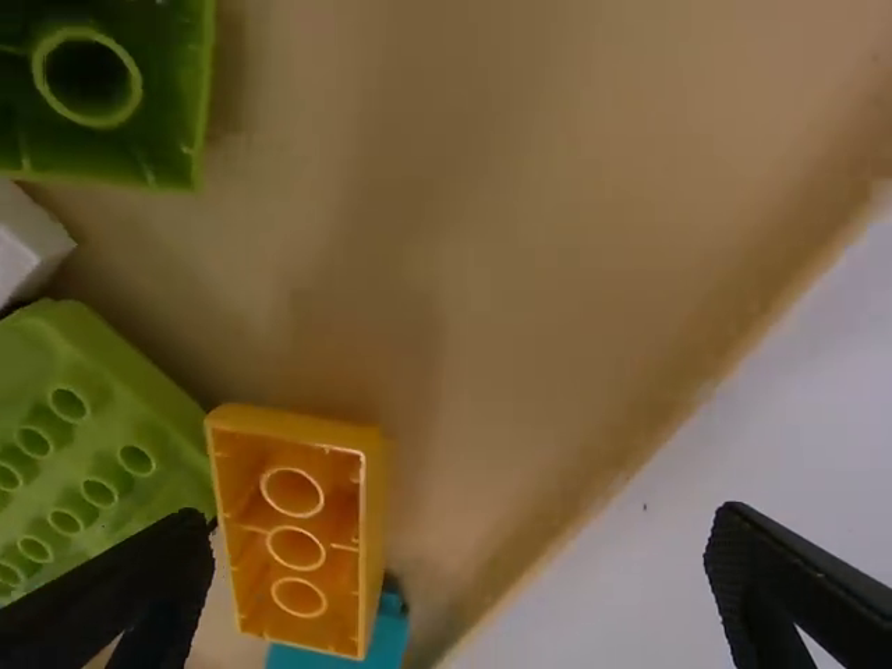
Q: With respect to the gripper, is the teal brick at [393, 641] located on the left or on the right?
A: Left.
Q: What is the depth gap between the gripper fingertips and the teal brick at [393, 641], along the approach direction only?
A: Around 2.0 cm.
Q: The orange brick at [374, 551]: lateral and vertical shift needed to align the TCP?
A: Left 1.9 cm, down 2.2 cm.
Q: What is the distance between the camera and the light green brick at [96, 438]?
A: Around 11.3 cm.
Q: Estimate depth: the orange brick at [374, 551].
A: Around 12.0 cm.
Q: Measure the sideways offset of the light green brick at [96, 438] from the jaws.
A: Left 7.6 cm.
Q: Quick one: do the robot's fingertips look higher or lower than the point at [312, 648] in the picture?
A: Higher.
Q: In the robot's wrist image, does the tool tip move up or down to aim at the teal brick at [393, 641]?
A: Down.
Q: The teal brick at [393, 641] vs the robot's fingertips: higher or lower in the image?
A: Lower.
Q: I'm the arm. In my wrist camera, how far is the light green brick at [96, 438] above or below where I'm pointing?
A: Up 0.4 cm.
